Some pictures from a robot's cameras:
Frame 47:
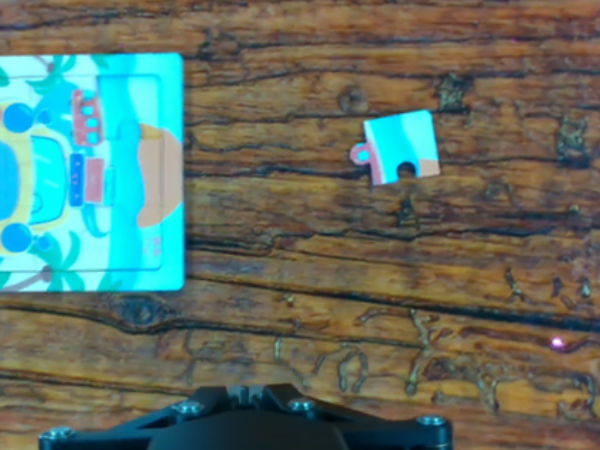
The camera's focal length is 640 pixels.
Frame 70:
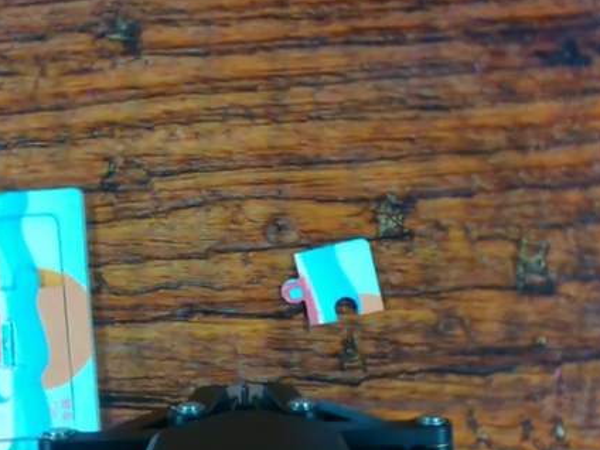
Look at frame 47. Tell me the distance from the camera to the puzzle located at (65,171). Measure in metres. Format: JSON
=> {"result_m": 0.396}
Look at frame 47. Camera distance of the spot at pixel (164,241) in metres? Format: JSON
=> {"result_m": 0.399}
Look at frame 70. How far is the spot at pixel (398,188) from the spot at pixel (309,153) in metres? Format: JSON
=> {"result_m": 0.052}
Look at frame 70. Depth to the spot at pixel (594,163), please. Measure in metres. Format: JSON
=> {"result_m": 0.352}
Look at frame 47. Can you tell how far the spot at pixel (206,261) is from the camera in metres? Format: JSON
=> {"result_m": 0.403}
